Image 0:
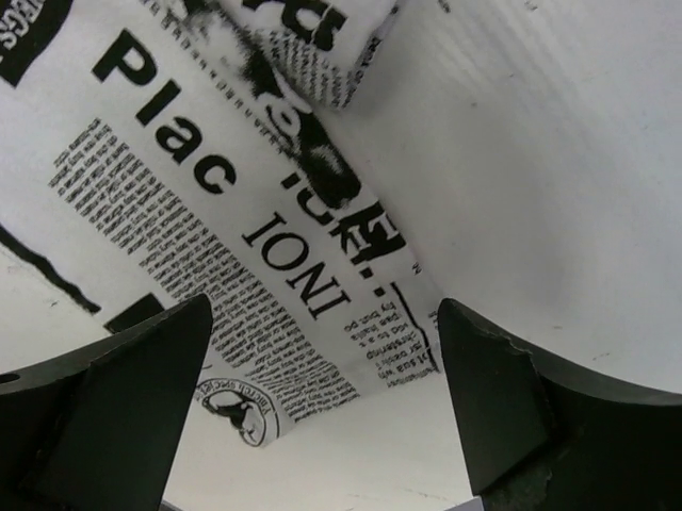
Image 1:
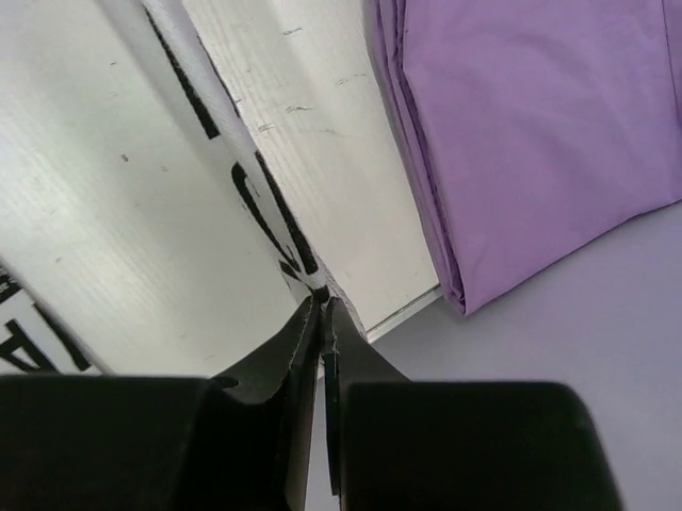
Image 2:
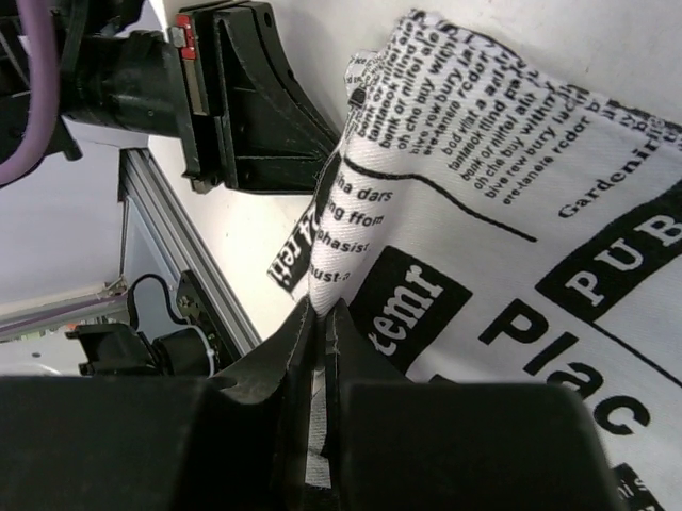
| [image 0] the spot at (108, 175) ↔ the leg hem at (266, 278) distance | 68 millimetres |
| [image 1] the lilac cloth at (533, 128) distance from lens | 284 millimetres |
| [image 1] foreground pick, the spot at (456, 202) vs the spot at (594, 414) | The spot at (594, 414) |
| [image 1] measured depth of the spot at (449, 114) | 266 millimetres |
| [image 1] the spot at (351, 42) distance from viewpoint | 263 millimetres |
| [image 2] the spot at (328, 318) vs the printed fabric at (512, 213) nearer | The spot at (328, 318) |
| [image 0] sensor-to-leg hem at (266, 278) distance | 164 millimetres |
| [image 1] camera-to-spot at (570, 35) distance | 267 millimetres |
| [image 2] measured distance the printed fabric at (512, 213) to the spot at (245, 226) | 287 millimetres |
